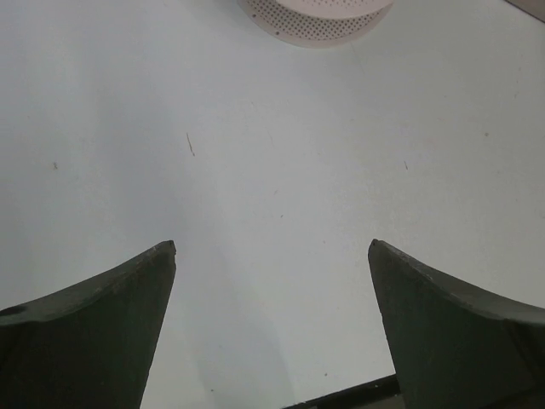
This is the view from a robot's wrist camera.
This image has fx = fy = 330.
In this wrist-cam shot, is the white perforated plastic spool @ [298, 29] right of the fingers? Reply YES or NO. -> YES
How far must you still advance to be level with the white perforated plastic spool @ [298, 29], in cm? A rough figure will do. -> 27
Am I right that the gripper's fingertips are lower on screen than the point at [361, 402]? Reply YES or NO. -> NO
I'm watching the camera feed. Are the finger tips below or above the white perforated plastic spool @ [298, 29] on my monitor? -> below
